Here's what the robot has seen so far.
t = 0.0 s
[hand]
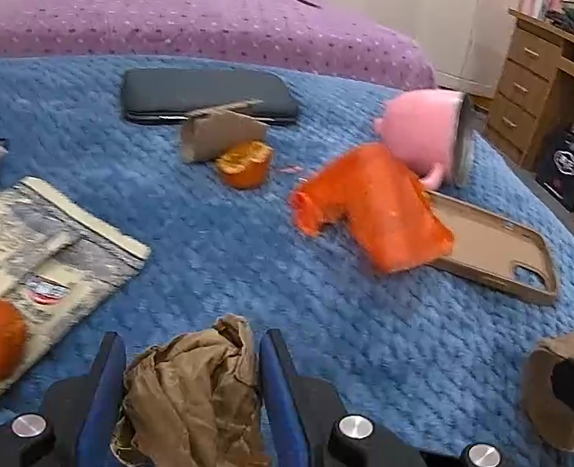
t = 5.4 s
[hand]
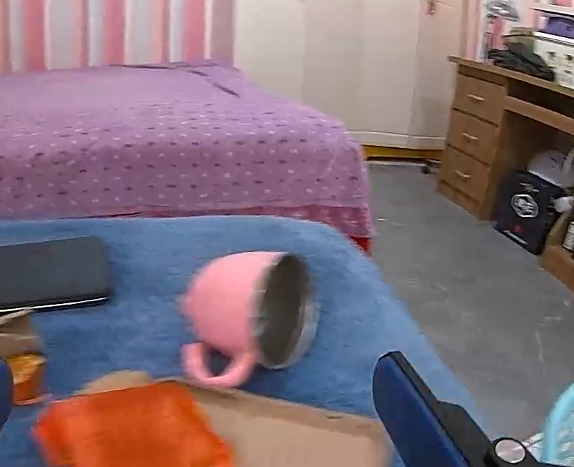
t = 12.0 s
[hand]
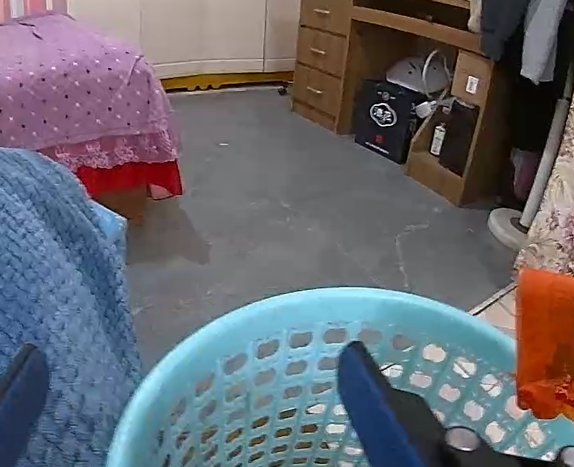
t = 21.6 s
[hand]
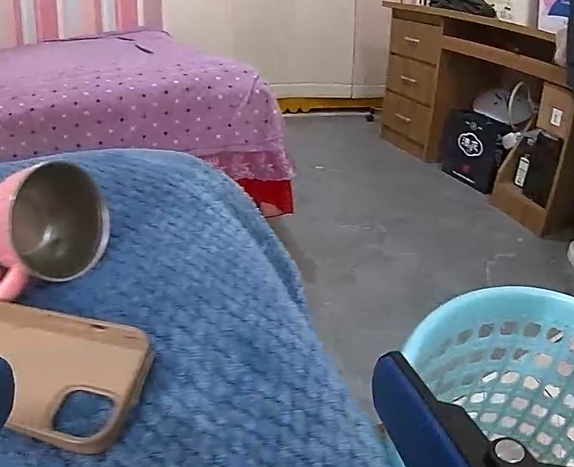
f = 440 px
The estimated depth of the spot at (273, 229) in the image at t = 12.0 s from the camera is 1291mm.
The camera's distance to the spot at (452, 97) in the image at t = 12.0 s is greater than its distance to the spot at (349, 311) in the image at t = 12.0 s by 1250mm.
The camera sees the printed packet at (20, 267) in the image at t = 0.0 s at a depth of 173mm.
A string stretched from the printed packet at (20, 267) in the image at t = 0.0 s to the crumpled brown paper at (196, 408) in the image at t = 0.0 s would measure 124mm.
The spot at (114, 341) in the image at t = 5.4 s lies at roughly 295mm from the camera.
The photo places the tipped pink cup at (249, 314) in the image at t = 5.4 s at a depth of 259mm.
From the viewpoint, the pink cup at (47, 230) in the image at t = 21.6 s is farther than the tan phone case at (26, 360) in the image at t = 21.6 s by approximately 98mm.
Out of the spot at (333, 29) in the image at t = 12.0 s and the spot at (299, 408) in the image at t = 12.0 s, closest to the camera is the spot at (299, 408) in the image at t = 12.0 s.
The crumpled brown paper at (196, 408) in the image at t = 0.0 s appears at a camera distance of 103mm.
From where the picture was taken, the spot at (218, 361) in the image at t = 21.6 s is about 219mm away.
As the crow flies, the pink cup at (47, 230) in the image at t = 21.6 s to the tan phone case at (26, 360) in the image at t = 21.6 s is 128mm.
